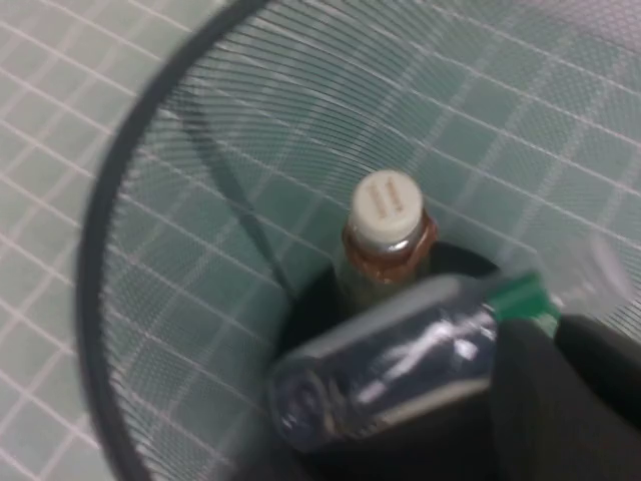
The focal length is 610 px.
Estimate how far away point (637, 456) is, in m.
0.070
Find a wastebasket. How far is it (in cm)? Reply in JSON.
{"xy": [504, 102], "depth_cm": 48.9}
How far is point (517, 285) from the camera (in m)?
0.303
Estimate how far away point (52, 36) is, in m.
0.573
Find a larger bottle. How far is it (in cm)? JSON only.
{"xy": [415, 355], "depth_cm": 31.5}
